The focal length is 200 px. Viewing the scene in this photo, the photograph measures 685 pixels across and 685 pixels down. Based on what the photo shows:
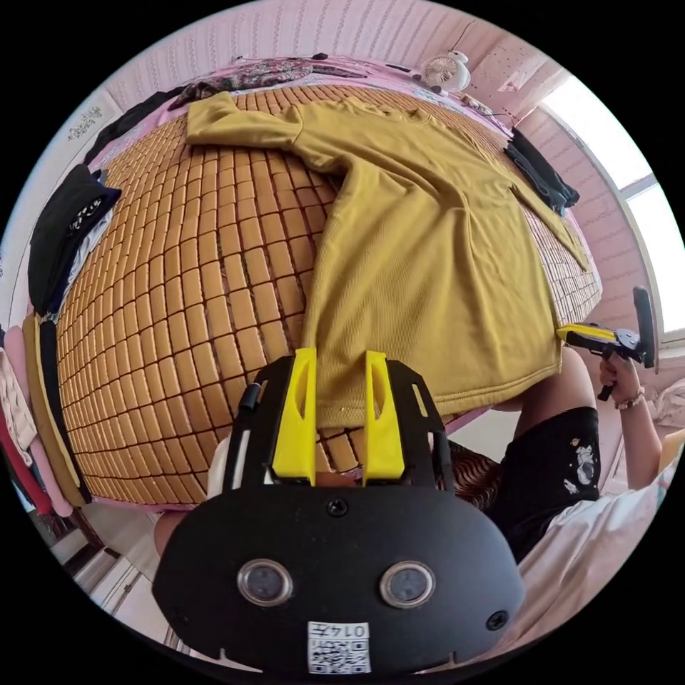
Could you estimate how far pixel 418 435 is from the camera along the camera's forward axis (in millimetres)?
72

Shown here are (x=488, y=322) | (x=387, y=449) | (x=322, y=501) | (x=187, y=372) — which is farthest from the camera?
(x=488, y=322)

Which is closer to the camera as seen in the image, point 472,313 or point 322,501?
point 322,501

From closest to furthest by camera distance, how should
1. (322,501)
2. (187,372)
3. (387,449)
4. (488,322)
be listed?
1. (322,501)
2. (387,449)
3. (187,372)
4. (488,322)

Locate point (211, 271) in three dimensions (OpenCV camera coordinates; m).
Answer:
(-0.118, -0.069, 0.148)

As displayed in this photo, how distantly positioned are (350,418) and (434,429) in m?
0.084

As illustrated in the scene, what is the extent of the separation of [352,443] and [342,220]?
0.645ft

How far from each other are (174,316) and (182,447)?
0.118m

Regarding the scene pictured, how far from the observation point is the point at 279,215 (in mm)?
163

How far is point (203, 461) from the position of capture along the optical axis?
13.4 cm

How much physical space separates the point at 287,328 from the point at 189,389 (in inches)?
3.98

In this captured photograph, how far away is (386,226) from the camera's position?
6.54 inches

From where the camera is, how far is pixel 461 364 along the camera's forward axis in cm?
17.4

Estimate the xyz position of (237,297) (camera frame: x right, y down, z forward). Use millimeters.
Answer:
(-89, -43, 151)

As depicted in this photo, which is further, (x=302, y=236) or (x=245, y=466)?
(x=302, y=236)

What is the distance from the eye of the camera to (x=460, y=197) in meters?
0.184

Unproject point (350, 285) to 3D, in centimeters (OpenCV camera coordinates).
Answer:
(0.5, -5.0, 15.5)

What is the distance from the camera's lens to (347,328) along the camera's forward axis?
15.3 centimetres

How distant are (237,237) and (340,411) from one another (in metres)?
0.179

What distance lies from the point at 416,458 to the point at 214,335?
0.165 metres

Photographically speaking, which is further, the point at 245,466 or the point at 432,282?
the point at 432,282

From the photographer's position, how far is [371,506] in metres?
0.045

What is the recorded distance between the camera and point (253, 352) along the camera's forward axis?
151mm
